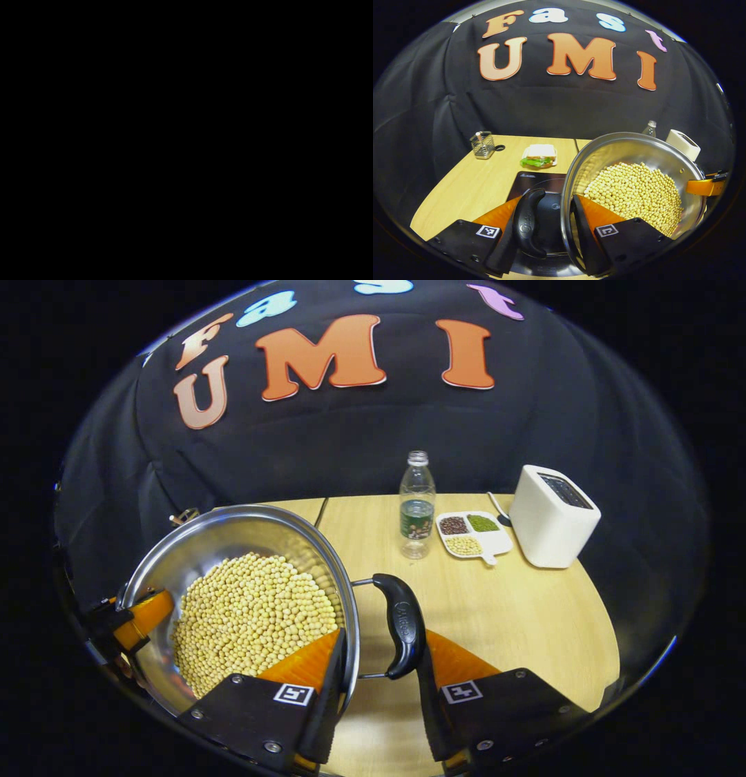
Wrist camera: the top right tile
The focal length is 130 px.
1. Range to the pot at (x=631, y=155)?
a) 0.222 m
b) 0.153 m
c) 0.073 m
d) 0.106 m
a
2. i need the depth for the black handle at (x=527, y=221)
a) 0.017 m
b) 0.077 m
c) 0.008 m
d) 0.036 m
b
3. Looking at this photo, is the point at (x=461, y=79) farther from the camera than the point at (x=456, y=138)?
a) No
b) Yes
a
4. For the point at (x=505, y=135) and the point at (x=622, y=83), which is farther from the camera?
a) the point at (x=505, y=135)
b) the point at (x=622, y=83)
a
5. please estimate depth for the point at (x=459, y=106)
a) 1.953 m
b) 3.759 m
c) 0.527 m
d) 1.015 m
c
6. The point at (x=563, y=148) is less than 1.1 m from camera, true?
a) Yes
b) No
a
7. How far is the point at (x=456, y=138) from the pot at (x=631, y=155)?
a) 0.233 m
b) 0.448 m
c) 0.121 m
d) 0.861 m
d
